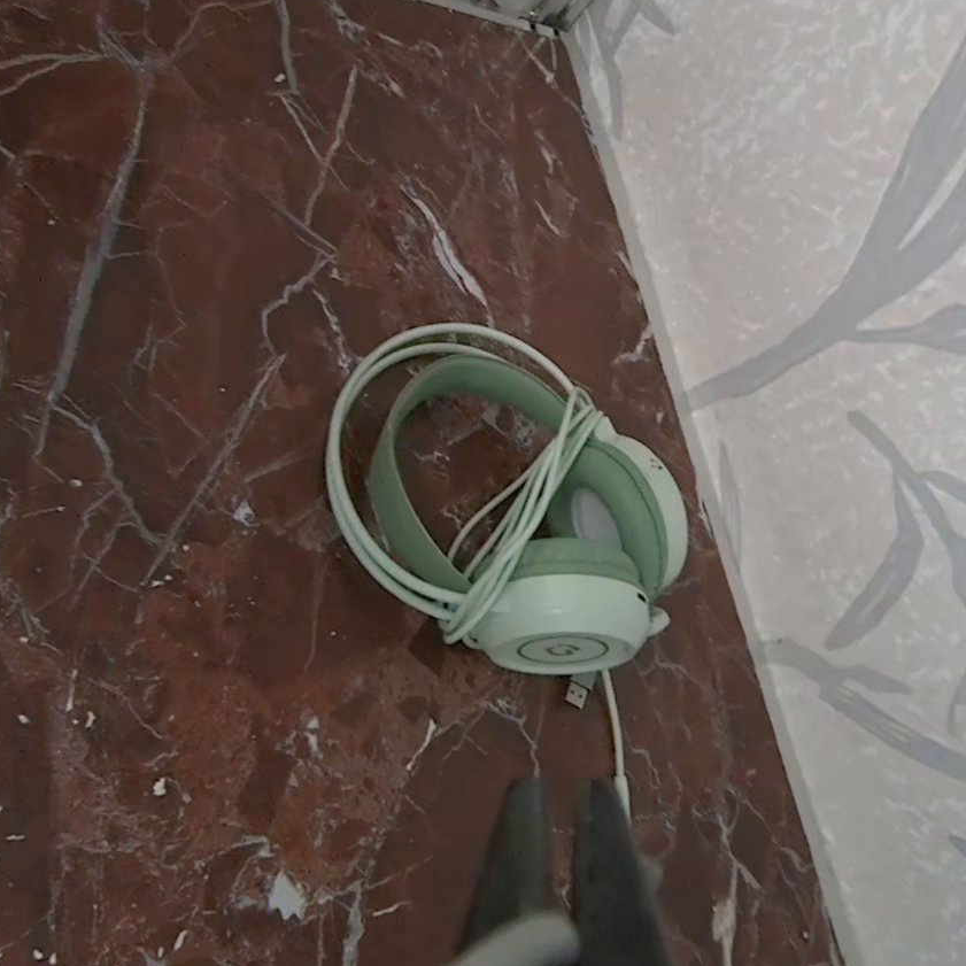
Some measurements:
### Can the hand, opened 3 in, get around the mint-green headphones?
no

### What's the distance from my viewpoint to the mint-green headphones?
About 16.0 in from the camera.

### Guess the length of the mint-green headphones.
Estimated 9.0 in.

